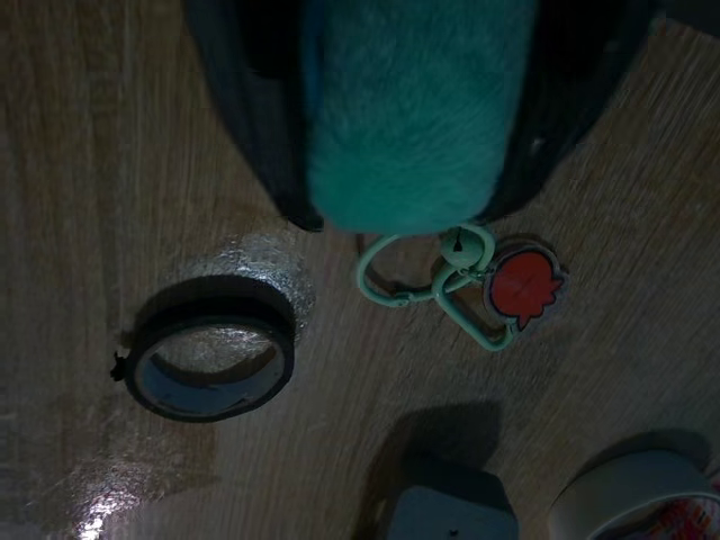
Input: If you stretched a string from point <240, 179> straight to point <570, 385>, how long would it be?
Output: Approximately 16.8 cm.
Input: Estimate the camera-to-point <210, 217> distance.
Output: Approximately 13.5 cm.
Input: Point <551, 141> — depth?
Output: Approximately 7.4 cm.
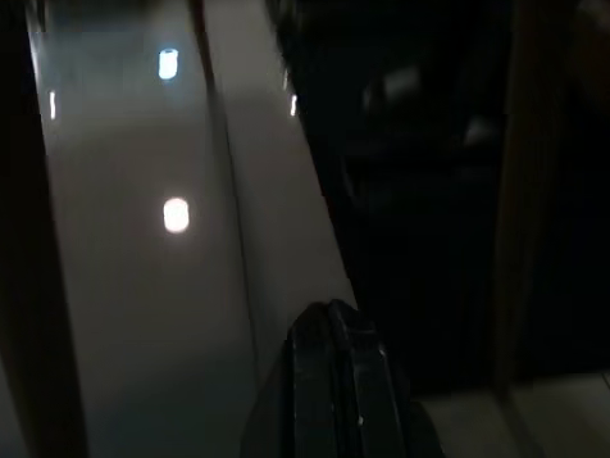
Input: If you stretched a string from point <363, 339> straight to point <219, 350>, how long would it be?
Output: Approximately 85.5 cm.
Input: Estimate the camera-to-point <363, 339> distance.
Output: Approximately 9.0 cm.
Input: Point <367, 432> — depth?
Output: Approximately 7.3 cm.
